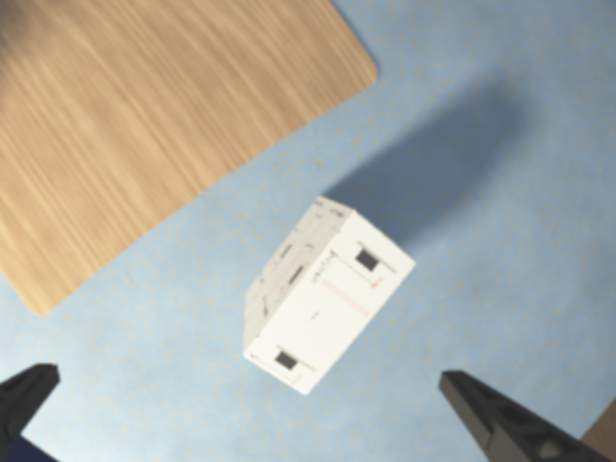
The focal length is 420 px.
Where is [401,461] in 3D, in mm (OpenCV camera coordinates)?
(84, 187, 305)

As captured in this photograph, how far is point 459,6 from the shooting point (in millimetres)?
258

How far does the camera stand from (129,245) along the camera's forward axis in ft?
0.821

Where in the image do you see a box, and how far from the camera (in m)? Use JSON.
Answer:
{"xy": [319, 292], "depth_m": 0.173}

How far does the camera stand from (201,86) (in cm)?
24.3

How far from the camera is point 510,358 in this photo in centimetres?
30.3

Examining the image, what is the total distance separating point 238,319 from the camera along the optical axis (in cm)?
26.9

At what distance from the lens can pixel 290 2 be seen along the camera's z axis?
242 mm

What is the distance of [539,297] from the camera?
29.8 centimetres

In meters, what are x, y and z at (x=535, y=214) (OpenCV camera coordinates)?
(0.172, -0.020, 0.287)

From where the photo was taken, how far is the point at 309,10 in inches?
9.61
